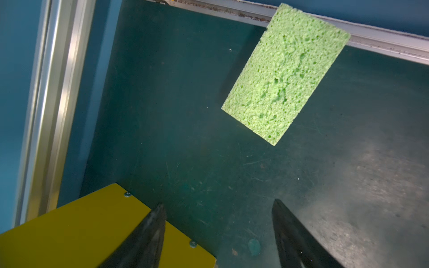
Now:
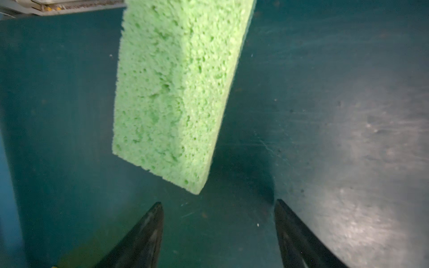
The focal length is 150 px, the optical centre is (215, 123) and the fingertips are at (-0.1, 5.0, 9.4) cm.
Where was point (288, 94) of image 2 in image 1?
[342, 104]
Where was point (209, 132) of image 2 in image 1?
[296, 111]
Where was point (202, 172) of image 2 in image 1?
[283, 132]
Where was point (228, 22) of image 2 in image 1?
[327, 58]
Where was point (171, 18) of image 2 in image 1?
[293, 45]
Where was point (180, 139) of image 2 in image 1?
[275, 110]
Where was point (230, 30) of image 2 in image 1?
[327, 62]
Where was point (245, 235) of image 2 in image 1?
[286, 184]
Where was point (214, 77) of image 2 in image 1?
[309, 82]
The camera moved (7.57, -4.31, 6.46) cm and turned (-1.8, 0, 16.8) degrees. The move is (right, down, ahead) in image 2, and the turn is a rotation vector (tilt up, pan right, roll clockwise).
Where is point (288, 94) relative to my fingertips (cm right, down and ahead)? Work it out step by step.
Same point in image 1: (342, 104)
Lens distortion: small
Without the rotation = (342, 104) rotated by (1.8, 0, -16.8) degrees = (331, 63)
Disparity in x = 331 - 288 = 43 px
Pixels from centre = 331 - 215 = 116 px
Depth = (focal length * move right - pixels from centre * move ahead) / disparity = (150 * 7.57 - 116 * 6.46) / 43 = (1135.5 - 749.36) / 43 = 386.14 / 43 = 9.0 cm
Right of the camera ~ 4.4 cm
Down from the camera ~ -1.6 cm
From the fingertips = (right, down, depth) - fingertips = (4.4, -1.6, 9.0) - (-0.1, 5.0, 9.4) = (4.5, -6.6, -0.4) cm
Would closing now pinch that exact spot? no
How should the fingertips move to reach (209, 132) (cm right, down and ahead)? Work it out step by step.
Same point in image 1: (296, 111)
Lens distortion: small
Without the rotation = (296, 111) rotated by (1.8, 0, -16.8) degrees = (289, 83)
Disparity in x = 289 - 209 = 80 px
Pixels from centre = 289 - 215 = 74 px
Depth = (focal length * move right - pixels from centre * move ahead) / disparity = (150 * 7.57 - 74 * 6.46) / 80 = (1135.5 - 478.04) / 80 = 657.46 / 80 = 8.2 cm
Right of the camera = (x - centre x) * depth / focal length = (209 - 215) * 8.2 / 150 = -0.3 cm
Down from the camera = (y - centre y) * depth / focal length = (132 - 123) * 8.2 / 150 = 0.5 cm
From the fingertips = (right, down, depth) - fingertips = (-0.3, 0.5, 8.2) - (-0.1, 5.0, 9.4) = (-0.2, -4.5, -1.2) cm
Would closing now pinch that exact spot? no
